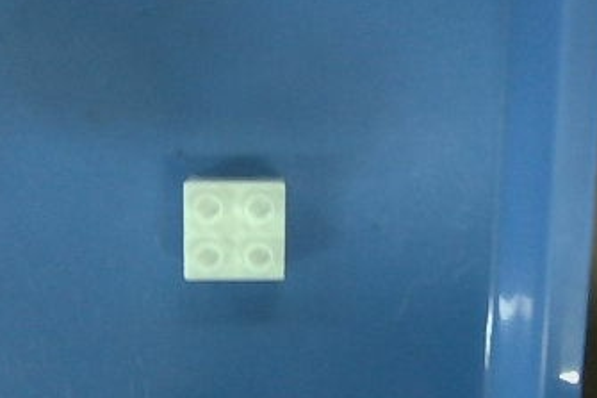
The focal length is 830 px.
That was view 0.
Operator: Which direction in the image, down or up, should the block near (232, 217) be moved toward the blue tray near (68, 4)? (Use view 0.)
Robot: Up.
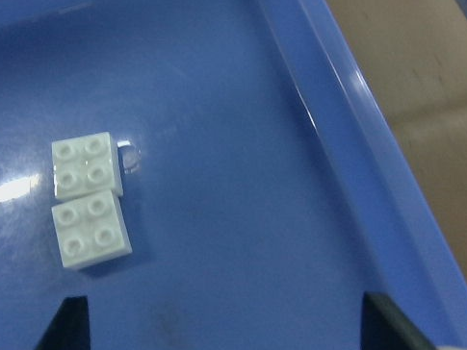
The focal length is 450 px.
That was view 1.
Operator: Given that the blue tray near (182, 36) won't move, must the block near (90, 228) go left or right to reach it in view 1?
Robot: Right.
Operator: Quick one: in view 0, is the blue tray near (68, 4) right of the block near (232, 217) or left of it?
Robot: Left.
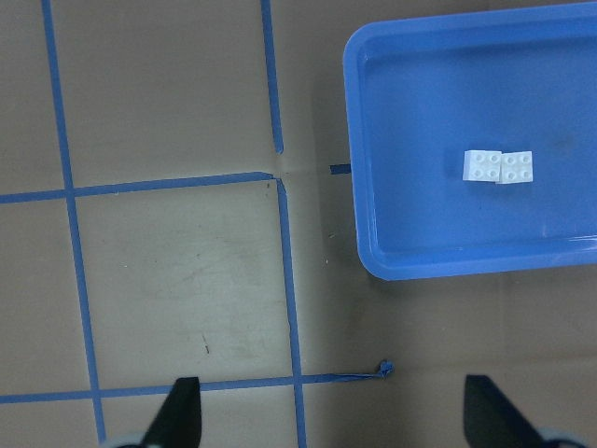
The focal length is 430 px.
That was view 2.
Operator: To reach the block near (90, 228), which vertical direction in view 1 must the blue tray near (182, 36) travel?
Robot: Down.
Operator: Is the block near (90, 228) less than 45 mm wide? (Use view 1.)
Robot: Yes.
